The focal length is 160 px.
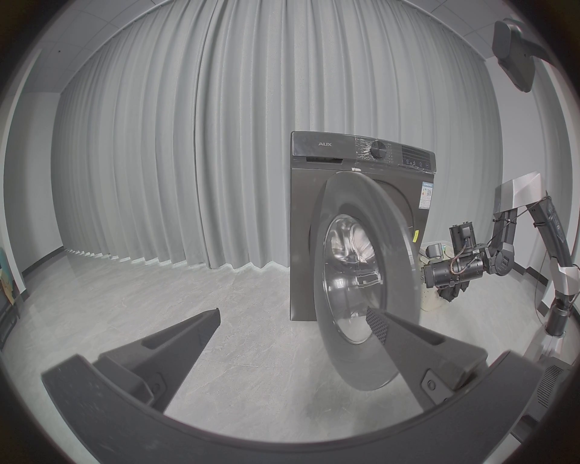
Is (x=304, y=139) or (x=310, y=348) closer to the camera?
(x=304, y=139)

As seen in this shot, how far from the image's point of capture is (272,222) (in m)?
1.112

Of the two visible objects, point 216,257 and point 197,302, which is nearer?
point 197,302

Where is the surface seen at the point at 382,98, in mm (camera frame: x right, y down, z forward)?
(681, -978, 827)

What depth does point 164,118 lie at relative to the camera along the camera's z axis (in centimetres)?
78.8

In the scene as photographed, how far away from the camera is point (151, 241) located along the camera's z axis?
1114 mm

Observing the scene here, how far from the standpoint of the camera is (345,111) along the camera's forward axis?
82.9 cm

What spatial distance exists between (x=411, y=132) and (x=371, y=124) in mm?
401

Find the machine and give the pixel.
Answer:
(363, 181)

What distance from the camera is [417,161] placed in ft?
1.508

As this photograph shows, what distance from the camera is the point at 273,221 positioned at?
1.110 metres

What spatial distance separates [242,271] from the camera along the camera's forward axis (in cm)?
117.9

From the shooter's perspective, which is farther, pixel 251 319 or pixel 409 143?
pixel 409 143

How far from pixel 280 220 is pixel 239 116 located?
77.0 cm

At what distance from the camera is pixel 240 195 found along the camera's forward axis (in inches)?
41.65

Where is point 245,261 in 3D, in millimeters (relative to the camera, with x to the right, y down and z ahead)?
(-350, 237, 1215)

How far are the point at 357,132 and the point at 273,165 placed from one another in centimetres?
62.6

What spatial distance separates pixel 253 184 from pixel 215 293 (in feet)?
2.460
